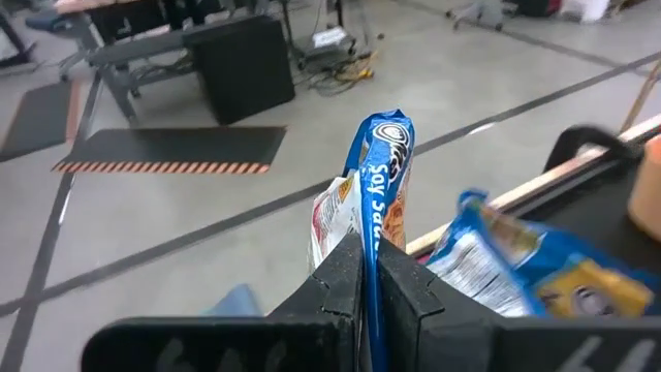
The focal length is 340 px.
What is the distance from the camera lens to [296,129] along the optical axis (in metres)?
2.17

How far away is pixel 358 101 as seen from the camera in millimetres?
2332

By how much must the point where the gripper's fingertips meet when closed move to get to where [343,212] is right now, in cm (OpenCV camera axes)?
(-0.7, -1.1, 0.8)

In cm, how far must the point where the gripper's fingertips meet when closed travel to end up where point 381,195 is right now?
1.8

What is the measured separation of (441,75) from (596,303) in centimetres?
253.4

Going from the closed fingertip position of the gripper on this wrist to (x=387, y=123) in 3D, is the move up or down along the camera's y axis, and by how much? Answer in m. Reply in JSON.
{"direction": "up", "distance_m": 0.044}

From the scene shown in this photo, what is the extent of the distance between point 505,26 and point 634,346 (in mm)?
3657

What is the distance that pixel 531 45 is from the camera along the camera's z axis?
8.654 feet

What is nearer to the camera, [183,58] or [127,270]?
[127,270]

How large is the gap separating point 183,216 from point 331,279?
5.843ft

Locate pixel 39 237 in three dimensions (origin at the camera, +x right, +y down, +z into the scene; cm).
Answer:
(-149.1, 24.6, 168.2)

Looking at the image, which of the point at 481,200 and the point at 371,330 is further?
the point at 481,200

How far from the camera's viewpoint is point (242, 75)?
218.3cm

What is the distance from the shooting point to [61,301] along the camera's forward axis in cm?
137.2

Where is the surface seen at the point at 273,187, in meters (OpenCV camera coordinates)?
(-0.320, -0.006, 1.775)

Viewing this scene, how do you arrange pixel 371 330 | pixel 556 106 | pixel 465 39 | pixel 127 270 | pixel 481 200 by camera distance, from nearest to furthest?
pixel 371 330 → pixel 481 200 → pixel 127 270 → pixel 556 106 → pixel 465 39

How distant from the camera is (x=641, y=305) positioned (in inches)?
6.27

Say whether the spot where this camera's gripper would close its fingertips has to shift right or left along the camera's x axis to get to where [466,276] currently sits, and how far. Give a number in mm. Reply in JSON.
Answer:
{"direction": "right", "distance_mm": 69}

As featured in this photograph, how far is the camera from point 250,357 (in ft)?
0.12

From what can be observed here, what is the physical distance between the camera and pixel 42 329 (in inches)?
50.56

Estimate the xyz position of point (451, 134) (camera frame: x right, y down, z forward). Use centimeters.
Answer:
(67.0, -30.5, 189.5)

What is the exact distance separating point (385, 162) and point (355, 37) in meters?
3.15

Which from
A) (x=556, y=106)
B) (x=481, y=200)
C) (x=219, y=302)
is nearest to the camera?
(x=481, y=200)

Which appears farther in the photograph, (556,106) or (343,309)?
(556,106)

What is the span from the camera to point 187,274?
4.617 feet

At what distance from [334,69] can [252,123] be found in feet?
2.80

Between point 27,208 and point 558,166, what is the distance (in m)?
2.48
